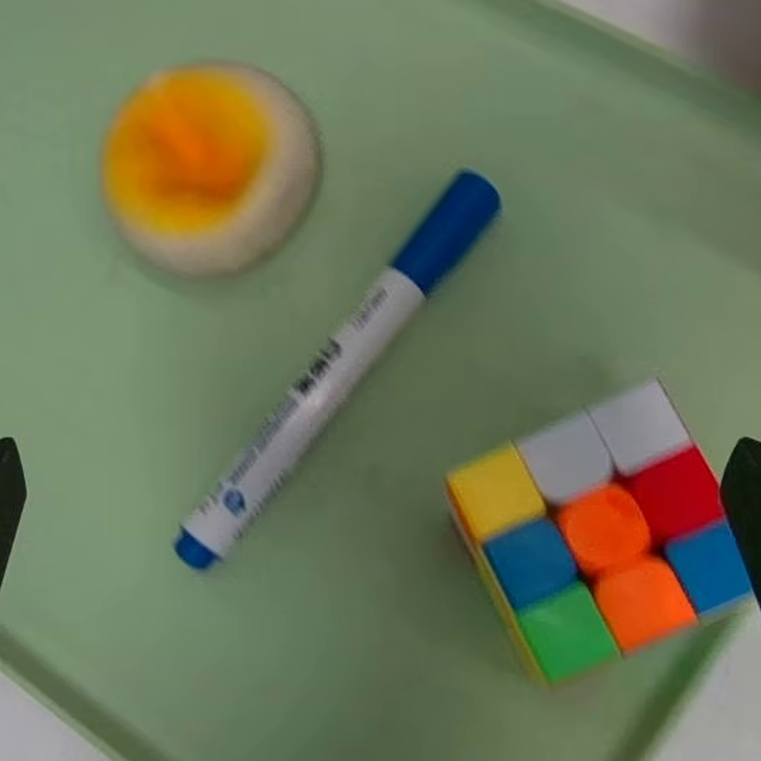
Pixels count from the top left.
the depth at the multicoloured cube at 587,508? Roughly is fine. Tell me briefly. I'd say 213 millimetres.
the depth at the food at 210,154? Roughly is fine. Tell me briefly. I'd say 282 millimetres.
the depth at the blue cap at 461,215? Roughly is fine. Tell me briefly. I'd say 275 millimetres.
